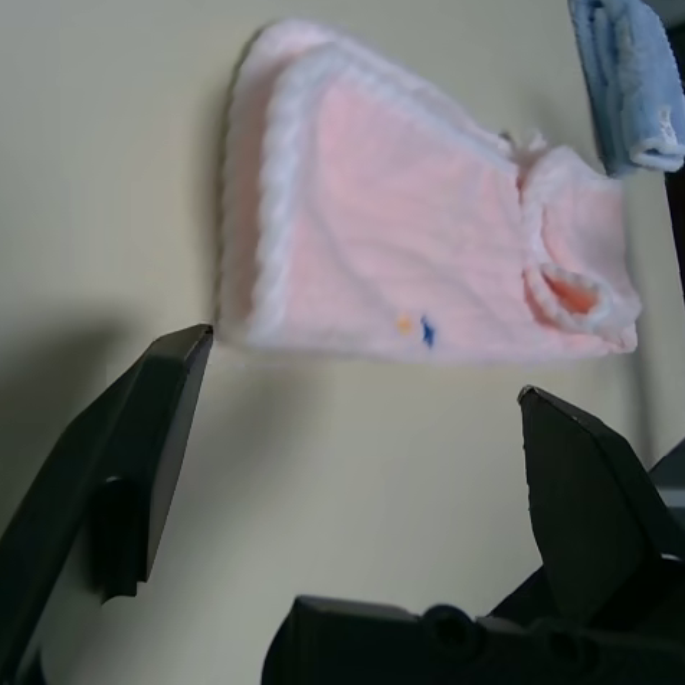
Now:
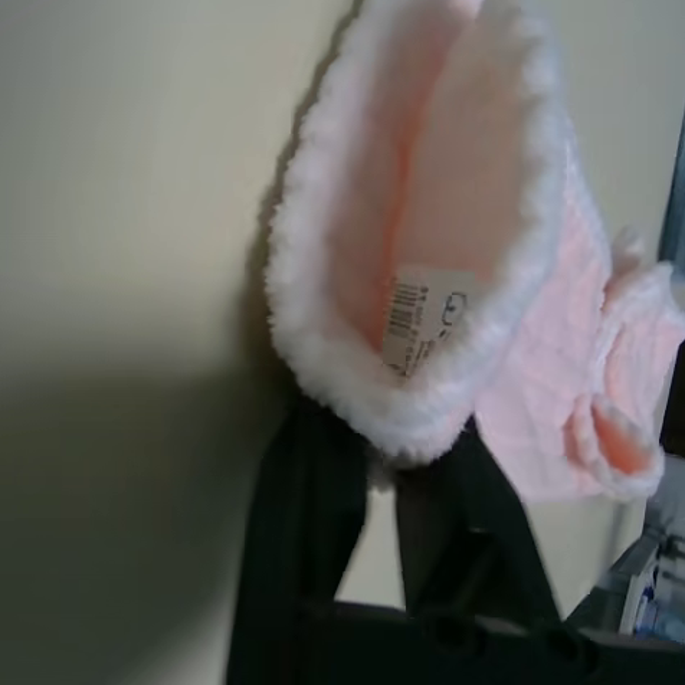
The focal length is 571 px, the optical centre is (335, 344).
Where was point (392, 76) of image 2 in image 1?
[268, 81]
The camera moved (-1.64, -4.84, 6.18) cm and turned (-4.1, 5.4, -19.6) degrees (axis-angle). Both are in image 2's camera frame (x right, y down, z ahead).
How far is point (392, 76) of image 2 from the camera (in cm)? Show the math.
Same point in image 1: (268, 81)
Lens distortion: small
Corrected for the turn = (268, 81) rotated by (4.1, -5.4, 19.6) degrees = (314, 11)
Disparity in x = 314 - 392 = -78 px
Pixels from centre = 314 - 335 = -21 px
Depth = (focal length * move right - pixels from centre * move ahead) / disparity = (571 * (-1.64) - (-21) * 6.18) / (-78) = (-936.44 - (-129.78)) / (-78) = -806.66 / (-78) = 10.3 cm
